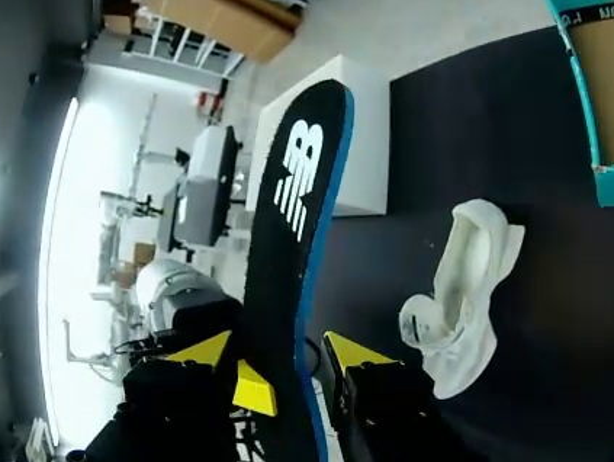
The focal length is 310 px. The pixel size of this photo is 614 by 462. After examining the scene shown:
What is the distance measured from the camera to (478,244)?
0.362 metres

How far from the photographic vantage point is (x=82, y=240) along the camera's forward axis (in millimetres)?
3688

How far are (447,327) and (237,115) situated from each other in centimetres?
425.3

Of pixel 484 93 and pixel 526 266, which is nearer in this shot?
pixel 526 266

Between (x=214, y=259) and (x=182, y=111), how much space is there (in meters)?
2.409

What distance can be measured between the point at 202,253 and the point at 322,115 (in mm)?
4072

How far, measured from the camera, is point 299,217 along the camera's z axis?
110 mm

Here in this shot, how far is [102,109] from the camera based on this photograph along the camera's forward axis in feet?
12.142

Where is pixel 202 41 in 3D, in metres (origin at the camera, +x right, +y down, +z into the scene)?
(-1.530, -2.880, 3.832)

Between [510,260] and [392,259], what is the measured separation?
0.242m

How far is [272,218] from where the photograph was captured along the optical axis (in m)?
0.127

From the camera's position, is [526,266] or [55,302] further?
[55,302]

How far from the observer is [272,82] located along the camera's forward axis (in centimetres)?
320.6

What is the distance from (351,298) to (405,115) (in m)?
0.397

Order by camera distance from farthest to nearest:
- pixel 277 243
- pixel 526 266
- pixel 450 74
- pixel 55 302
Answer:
1. pixel 55 302
2. pixel 450 74
3. pixel 526 266
4. pixel 277 243

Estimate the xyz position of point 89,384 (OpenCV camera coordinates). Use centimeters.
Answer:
(-344.2, 252.9, 358.9)

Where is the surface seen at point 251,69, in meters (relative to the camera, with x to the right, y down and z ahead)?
(-0.742, -2.282, 3.864)

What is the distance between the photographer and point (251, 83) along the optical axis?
3776 mm

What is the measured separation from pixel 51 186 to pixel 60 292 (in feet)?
5.322

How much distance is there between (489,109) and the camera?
415 mm

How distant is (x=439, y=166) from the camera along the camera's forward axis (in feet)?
1.647

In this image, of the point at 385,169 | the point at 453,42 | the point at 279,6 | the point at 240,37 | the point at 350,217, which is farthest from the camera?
the point at 240,37

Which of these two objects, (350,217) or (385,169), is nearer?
(385,169)
